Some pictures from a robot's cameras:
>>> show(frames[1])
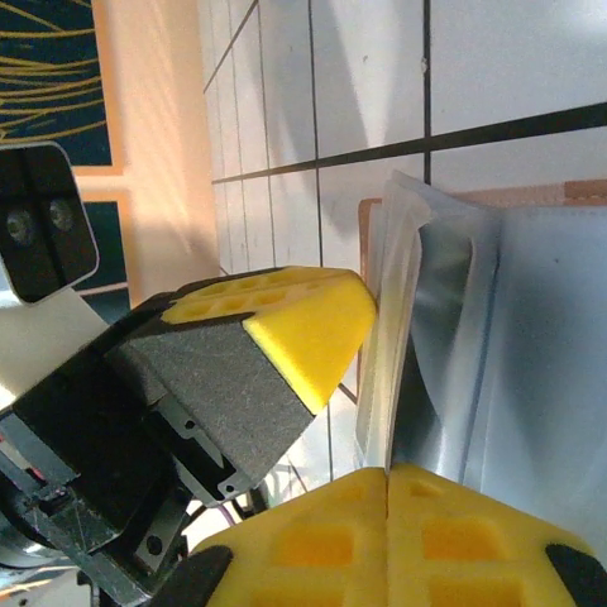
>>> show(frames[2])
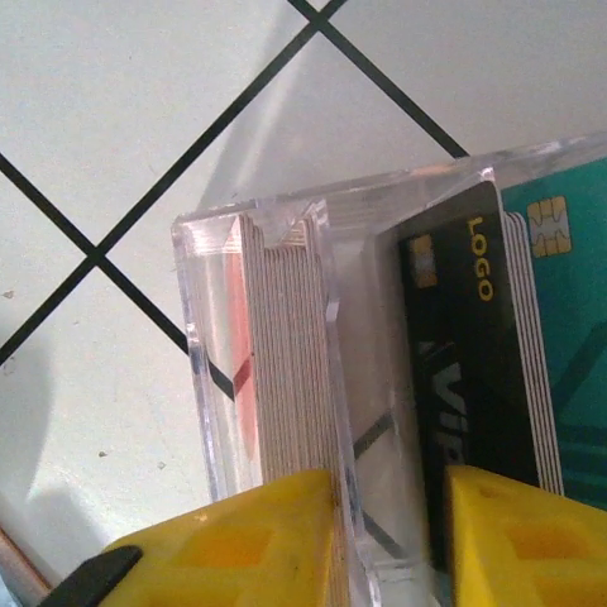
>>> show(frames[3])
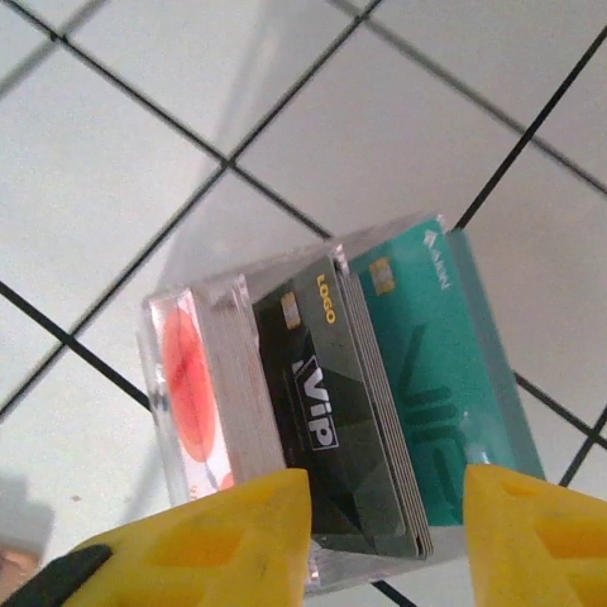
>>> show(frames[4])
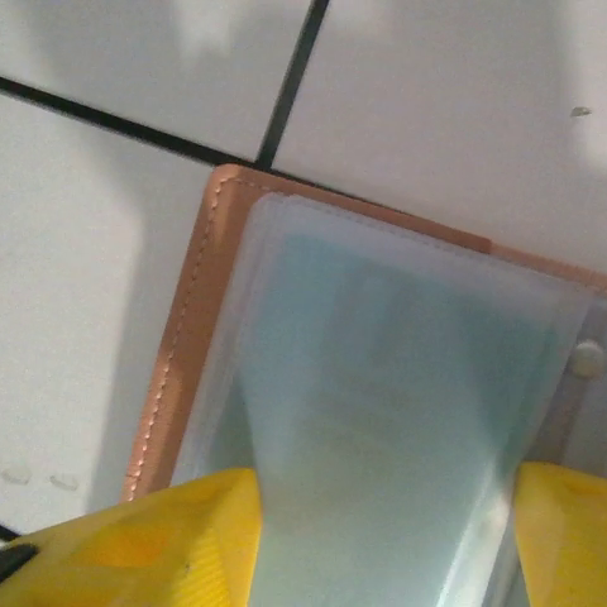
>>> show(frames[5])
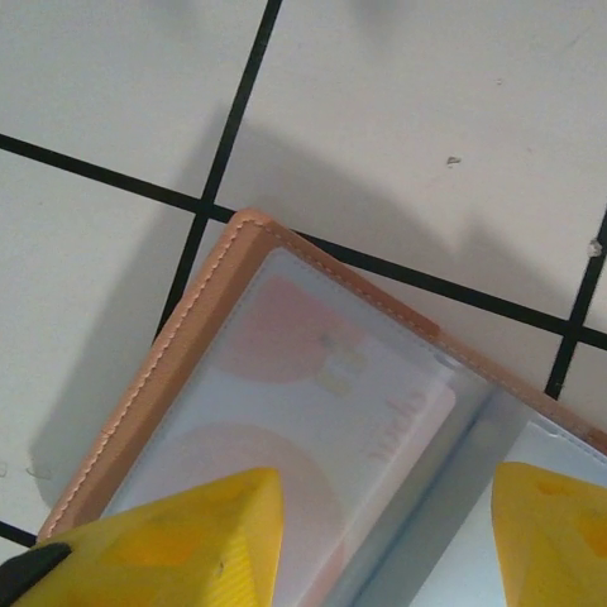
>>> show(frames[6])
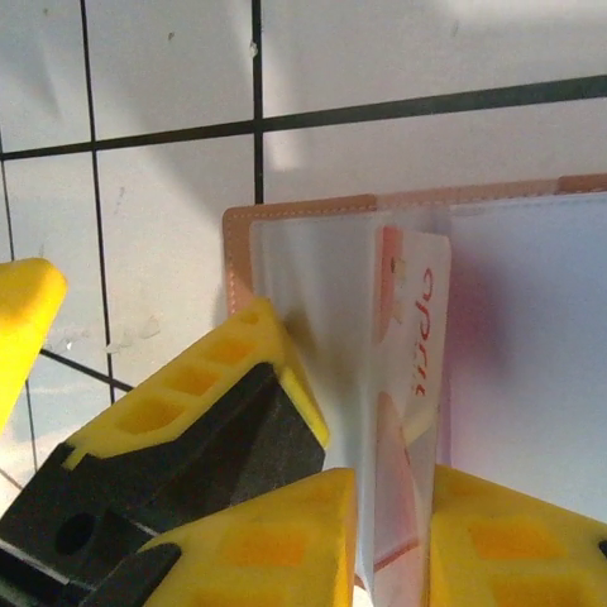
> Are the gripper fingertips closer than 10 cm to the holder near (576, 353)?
Yes.
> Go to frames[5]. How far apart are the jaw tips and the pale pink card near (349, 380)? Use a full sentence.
From the fingertips, the distance to the pale pink card near (349, 380) comes to 3.9 cm.
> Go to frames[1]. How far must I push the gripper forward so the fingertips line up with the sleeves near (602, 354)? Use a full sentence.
Along the gripper's pointing direction, the sleeves near (602, 354) lie ahead of the fingertips by 0.9 cm.
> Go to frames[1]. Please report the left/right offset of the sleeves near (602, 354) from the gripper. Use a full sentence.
Compared with the fingertips, the sleeves near (602, 354) sit off to the side by 3.9 cm right.
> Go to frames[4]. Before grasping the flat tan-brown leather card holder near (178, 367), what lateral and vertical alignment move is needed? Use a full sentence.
In the plane at right angles to the fingers, the tool must move to align with the flat tan-brown leather card holder near (178, 367) by 4.5 cm left and 1.2 cm up.
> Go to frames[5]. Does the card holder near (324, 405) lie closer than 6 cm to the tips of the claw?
Yes.
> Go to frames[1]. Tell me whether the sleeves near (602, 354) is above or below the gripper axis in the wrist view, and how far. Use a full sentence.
In the gripper's own frame, the sleeves near (602, 354)'s up/down displacement from the approach line is 2.5 cm up.
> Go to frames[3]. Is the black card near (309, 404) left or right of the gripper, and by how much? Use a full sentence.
The lateral move that lines the hand up with the black card near (309, 404) is 2.3 cm left.
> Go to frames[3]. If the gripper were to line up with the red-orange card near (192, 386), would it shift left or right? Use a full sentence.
Measured against the claw, the red-orange card near (192, 386) lies left.
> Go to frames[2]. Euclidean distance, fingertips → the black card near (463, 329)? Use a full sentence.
The Euclidean distance from the gripper fingertips to the black card near (463, 329) is 3.5 cm.
